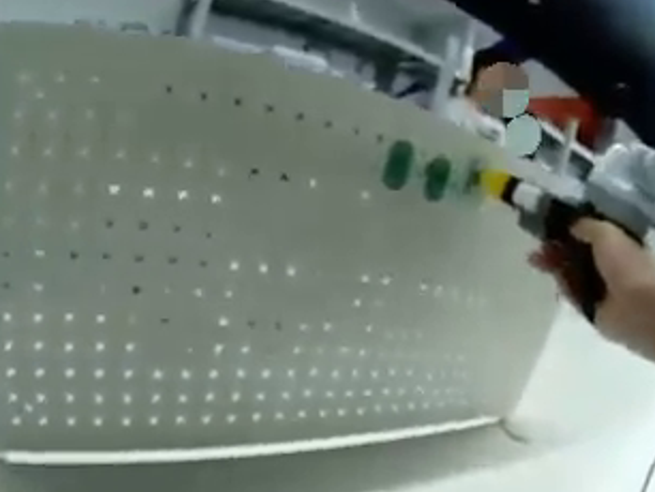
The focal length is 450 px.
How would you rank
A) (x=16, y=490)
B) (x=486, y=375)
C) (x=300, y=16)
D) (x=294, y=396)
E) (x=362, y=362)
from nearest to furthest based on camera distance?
(x=16, y=490) → (x=294, y=396) → (x=362, y=362) → (x=486, y=375) → (x=300, y=16)

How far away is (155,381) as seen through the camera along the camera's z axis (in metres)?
0.359

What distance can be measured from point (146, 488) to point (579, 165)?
15.207 ft

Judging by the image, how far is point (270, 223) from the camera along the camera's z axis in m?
0.366

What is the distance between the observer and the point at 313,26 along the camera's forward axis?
2.491 metres

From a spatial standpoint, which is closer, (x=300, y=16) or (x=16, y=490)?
(x=16, y=490)

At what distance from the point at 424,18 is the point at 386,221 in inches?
133.25

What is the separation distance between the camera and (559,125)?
13.056 feet

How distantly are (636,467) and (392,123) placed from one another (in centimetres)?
71.6

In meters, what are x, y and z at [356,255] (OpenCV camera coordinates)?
(0.026, 0.008, 0.415)

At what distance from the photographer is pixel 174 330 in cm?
35.4

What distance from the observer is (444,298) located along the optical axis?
489 millimetres

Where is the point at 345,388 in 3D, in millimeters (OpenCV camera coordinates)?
(20, 149, 464)

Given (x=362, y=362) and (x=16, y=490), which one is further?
(x=362, y=362)

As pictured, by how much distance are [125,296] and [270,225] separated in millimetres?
128

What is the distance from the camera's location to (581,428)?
2.285 ft

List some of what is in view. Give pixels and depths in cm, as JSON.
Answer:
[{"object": "white pegboard", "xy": [240, 240], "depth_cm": 35.9}]

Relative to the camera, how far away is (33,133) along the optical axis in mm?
260
